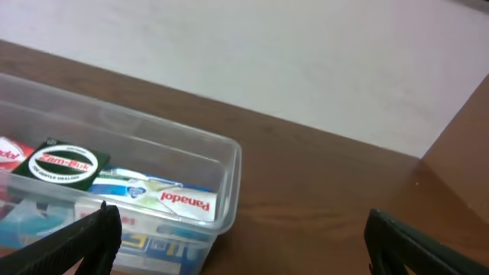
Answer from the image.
Straight-line distance, gripper fingertips to the green ointment box at 65,164 in inches? Use a full sentence.
The Euclidean distance from the gripper fingertips to the green ointment box at 65,164 is 8.7 in.
